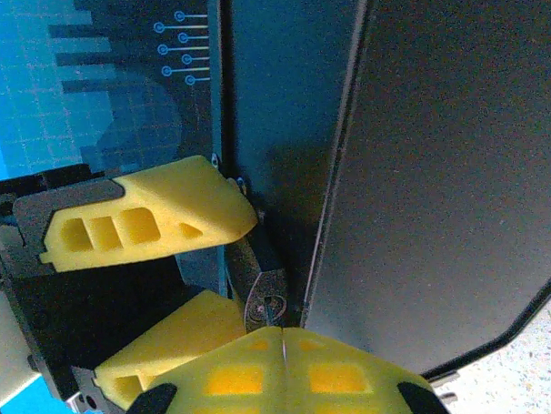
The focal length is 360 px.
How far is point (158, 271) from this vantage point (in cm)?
16.8

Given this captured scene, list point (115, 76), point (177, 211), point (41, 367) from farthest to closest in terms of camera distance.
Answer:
point (115, 76)
point (41, 367)
point (177, 211)

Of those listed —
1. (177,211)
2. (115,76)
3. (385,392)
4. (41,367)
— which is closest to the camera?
(385,392)

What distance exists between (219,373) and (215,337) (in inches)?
2.01

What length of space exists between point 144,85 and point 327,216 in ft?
2.090

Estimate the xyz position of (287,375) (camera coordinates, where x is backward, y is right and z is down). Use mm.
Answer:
(-66, 2, 32)

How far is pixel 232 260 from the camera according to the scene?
11.2 centimetres

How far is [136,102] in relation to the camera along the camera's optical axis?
633mm

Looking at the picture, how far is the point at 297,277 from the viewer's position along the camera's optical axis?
10.2 centimetres

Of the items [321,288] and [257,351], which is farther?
[321,288]

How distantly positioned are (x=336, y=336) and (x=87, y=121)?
0.625 meters

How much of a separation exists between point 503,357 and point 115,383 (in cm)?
25.2

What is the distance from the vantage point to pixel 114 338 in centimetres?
14.0

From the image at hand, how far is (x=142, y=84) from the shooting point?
2.075ft

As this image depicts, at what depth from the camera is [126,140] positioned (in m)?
0.635

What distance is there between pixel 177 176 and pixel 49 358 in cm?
8.3

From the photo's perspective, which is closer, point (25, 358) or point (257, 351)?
point (257, 351)

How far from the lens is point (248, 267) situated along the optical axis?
0.103 metres

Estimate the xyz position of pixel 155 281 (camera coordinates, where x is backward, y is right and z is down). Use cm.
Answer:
(-16.5, -5.6, 3.5)

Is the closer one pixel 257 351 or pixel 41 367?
pixel 257 351

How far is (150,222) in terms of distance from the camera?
0.361ft

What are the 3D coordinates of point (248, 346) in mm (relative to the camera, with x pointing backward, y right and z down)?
(-78, -6, 31)

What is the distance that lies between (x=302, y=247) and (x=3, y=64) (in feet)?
2.213
